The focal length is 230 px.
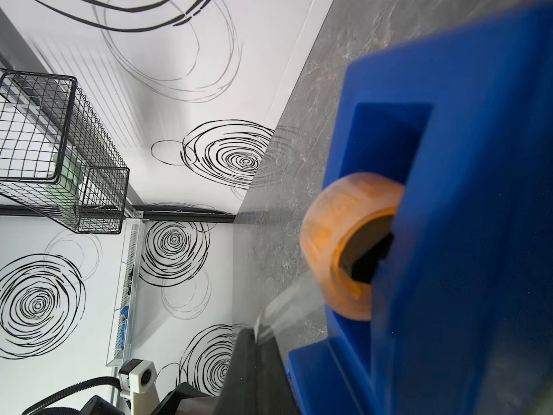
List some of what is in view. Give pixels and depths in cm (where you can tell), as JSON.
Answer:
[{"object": "orange roll", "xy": [335, 244], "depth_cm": 6.8}, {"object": "clear tape strip", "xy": [285, 305]}]

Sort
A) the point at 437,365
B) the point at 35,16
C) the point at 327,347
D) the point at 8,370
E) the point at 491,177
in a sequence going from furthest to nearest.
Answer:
the point at 8,370 > the point at 35,16 > the point at 327,347 > the point at 437,365 > the point at 491,177

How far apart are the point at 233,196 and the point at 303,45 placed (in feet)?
1.91

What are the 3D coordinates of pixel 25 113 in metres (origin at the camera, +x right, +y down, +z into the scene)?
(-0.430, -0.150, 0.356)

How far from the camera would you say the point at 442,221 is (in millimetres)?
53

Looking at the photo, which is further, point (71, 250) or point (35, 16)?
point (71, 250)

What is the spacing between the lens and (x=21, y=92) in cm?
32.5

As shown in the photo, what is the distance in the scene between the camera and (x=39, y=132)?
38.2cm

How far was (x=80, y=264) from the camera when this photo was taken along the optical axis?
0.80m

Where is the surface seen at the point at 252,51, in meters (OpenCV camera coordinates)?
(-0.036, -0.211, 0.334)

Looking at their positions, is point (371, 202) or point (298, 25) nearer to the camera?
point (371, 202)

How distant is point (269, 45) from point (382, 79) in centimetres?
31.5

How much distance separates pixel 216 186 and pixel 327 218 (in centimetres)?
74.3

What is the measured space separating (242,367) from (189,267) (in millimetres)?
930

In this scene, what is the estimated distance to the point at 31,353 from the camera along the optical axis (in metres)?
0.69

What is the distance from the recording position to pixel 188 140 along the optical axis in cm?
53.2

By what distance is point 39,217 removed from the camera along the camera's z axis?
2.641ft

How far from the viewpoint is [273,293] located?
379mm
